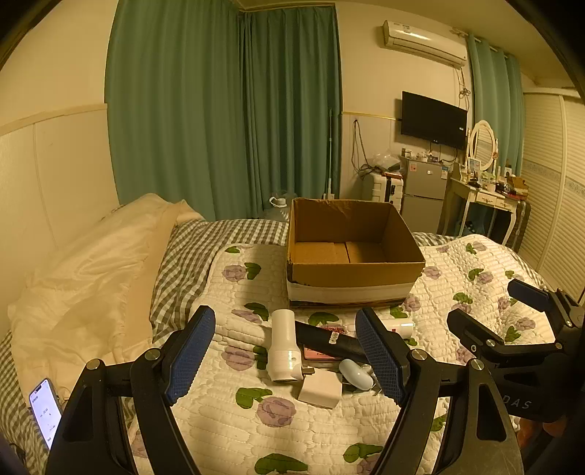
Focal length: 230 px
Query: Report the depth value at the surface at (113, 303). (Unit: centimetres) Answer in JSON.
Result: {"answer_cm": 27.3}
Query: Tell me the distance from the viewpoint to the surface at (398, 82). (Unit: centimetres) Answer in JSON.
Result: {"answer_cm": 135.2}
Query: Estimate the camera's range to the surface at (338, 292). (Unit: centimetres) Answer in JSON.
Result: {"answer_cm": 32.0}
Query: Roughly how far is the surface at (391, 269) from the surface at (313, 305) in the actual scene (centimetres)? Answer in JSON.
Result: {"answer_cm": 13.4}
